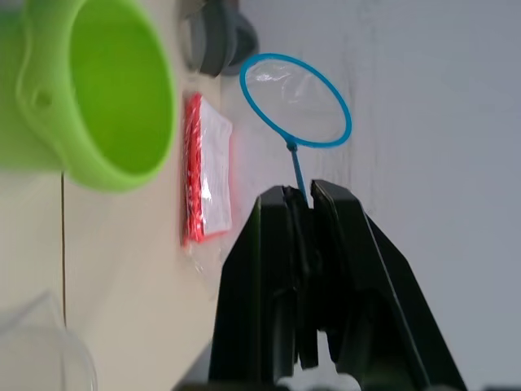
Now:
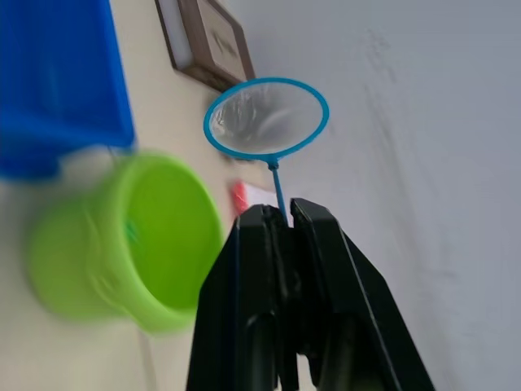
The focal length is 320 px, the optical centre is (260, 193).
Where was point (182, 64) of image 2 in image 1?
out of view
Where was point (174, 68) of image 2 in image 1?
out of view
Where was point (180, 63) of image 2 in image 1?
out of view
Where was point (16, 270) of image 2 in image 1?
out of view
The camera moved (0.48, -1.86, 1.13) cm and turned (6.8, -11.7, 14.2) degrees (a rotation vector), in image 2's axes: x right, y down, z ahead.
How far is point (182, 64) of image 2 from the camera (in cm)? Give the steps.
Same point in image 1: out of view, so can't triangulate
Depth ≈ 44.0 cm
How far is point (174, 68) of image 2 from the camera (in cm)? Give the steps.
Same point in image 1: out of view, so can't triangulate
Depth ≈ 43.1 cm
